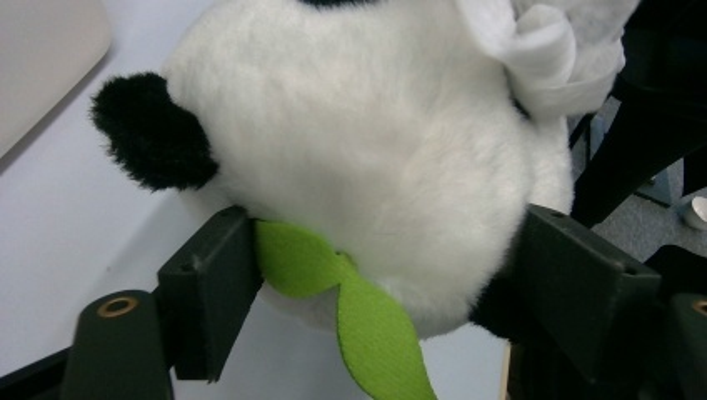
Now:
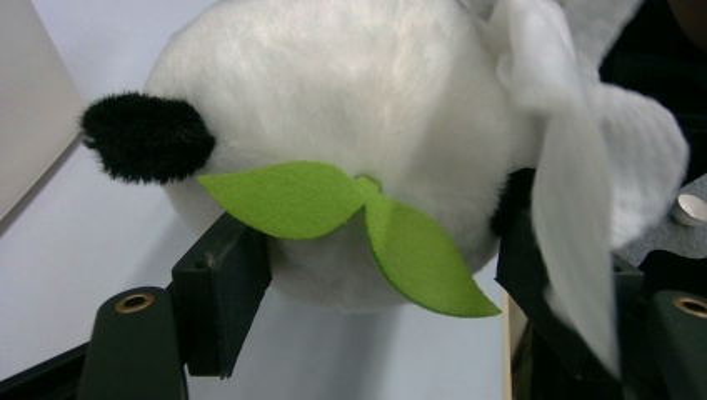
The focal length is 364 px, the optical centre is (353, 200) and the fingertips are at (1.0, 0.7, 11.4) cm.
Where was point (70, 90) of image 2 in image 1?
[102, 20]
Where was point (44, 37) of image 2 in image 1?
out of view
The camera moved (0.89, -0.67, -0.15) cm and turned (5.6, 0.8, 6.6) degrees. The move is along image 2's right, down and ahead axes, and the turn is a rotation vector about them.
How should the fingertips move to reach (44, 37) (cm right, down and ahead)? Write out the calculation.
Same point in image 1: out of view, so can't triangulate
Depth ≈ 20.7 cm
Right of the camera ≈ -17.8 cm
Down from the camera ≈ -9.4 cm
From the fingertips = (right, down, depth) − fingertips = (-17.8, -9.4, 20.7) − (1.0, 0.7, 11.4) = (-18.8, -10.1, 9.3) cm
Would closing now pinch that exact spot? no
